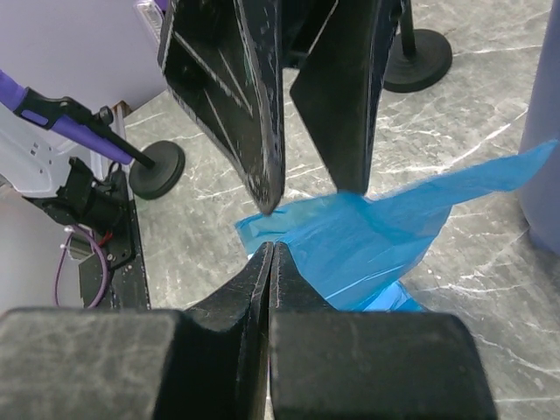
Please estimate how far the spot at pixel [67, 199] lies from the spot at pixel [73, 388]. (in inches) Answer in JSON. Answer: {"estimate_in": 21.2}
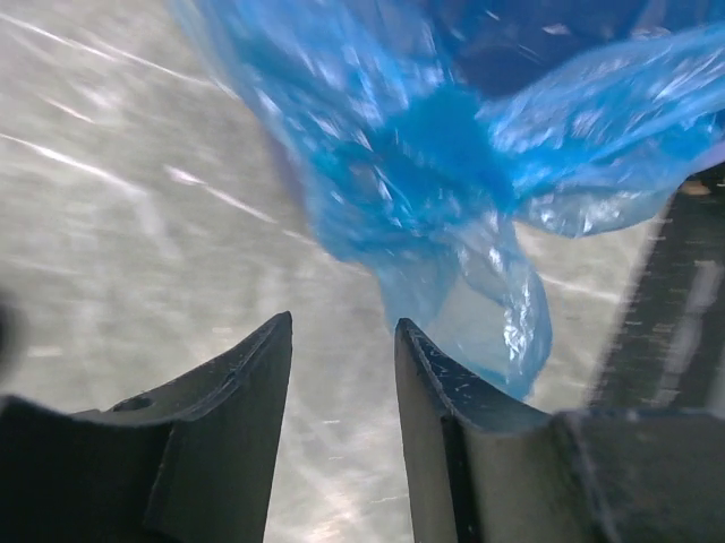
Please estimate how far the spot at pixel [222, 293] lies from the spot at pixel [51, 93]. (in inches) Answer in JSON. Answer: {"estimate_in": 8.9}
